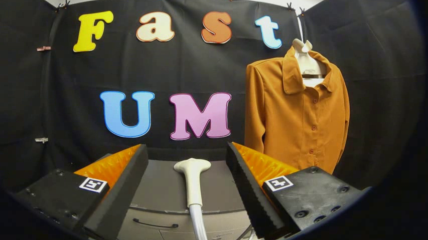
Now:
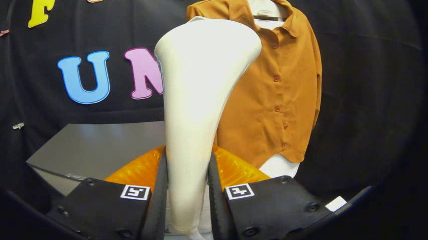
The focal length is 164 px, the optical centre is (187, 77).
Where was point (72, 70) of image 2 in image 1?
[114, 104]
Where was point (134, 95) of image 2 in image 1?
[173, 136]
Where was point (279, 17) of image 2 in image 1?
[319, 74]
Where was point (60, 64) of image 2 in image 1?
[103, 96]
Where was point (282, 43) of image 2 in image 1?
[321, 98]
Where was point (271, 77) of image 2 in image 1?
[309, 127]
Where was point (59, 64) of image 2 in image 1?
[102, 95]
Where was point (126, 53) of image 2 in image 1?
[171, 97]
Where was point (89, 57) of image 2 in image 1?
[134, 95]
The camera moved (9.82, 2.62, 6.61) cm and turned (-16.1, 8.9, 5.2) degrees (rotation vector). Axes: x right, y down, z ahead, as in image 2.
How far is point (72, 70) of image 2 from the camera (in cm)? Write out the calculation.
In image 1: (114, 104)
Lens distortion: too large to triangulate
Depth ≈ 77.3 cm
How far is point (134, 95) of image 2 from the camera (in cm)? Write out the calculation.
In image 1: (173, 136)
Lens distortion: too large to triangulate
Depth ≈ 88.3 cm
